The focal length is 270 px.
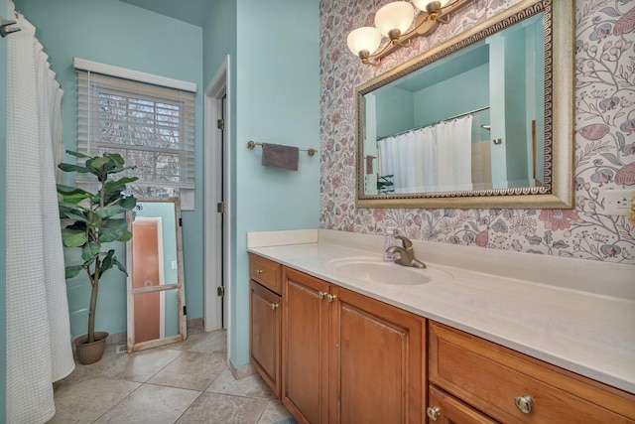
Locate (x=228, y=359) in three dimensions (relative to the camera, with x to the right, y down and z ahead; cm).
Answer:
(-62, 103, 191)

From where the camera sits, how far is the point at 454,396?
0.67 metres

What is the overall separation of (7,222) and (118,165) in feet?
2.58

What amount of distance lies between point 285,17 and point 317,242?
1646 millimetres

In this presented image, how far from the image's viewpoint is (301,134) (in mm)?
2023

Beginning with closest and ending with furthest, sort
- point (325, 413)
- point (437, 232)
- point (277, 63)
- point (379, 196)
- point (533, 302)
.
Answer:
point (533, 302) < point (325, 413) < point (437, 232) < point (379, 196) < point (277, 63)

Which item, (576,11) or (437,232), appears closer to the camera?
(576,11)

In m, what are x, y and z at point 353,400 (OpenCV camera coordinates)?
(0.13, 0.67, 0.96)

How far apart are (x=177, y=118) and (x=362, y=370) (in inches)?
97.1

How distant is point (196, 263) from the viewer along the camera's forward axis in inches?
99.0

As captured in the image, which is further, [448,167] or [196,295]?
[196,295]

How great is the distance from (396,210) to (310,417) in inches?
42.5

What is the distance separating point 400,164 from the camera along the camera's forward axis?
5.02ft

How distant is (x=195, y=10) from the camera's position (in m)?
2.30

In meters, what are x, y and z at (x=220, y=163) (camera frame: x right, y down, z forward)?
(-0.89, -0.45, 2.52)

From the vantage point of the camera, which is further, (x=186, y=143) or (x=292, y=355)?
(x=186, y=143)

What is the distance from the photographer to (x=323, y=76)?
6.82 ft

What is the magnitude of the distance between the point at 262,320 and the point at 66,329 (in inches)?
43.5

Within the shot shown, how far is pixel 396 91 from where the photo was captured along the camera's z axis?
5.06 feet

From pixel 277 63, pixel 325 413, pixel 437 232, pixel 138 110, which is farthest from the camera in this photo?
pixel 138 110

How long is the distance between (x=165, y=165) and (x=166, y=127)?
329 mm

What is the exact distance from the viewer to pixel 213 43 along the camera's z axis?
2252 mm

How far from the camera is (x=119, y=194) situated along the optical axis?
201 centimetres
